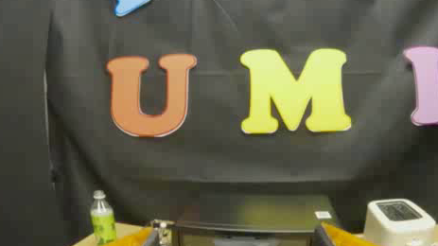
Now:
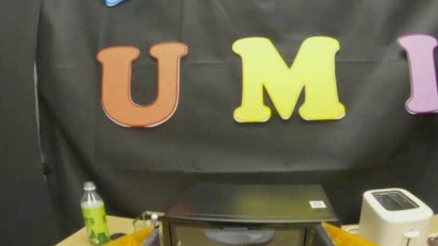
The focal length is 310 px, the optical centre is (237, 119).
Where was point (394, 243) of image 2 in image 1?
out of view
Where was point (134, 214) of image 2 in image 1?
[144, 222]
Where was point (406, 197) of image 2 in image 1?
[409, 207]
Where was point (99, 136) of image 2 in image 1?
[109, 145]
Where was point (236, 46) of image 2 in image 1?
[244, 58]
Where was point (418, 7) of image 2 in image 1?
[424, 18]
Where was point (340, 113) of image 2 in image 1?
[346, 124]
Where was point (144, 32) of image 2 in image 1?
[153, 43]
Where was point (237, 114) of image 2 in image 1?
[245, 126]
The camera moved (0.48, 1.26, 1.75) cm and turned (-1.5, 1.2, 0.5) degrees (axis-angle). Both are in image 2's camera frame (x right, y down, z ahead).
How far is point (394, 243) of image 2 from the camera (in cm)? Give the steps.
In image 1: out of view, so can't triangulate
Estimated depth ≈ 52.3 cm
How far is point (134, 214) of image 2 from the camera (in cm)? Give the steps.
In image 1: (144, 222)
Lens distortion: too large to triangulate
Estimated depth ≈ 95.3 cm
